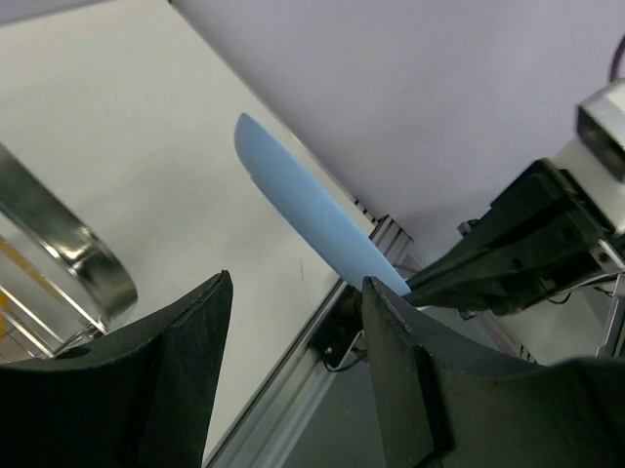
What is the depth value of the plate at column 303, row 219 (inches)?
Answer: Around 9.5in
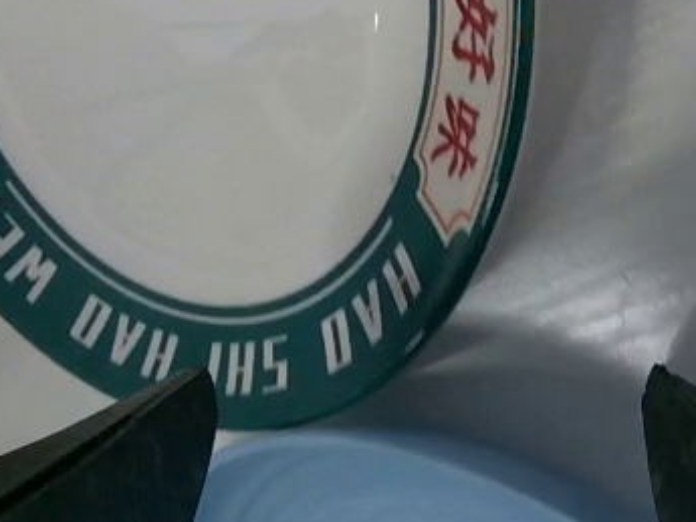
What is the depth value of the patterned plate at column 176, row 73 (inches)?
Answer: Around 7.4in
